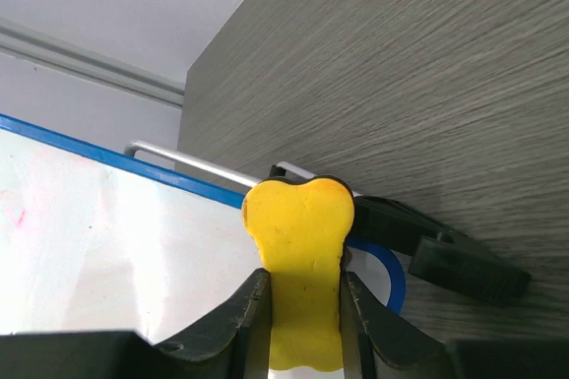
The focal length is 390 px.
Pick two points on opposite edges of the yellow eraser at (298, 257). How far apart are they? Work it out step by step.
Actual size ≈ 6.6 cm
Edges: (298, 184), (298, 365)
Size in pixels = 365 - 184 = 181 px
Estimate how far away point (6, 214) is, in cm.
15.6
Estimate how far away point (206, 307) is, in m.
0.16
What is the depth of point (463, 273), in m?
0.12
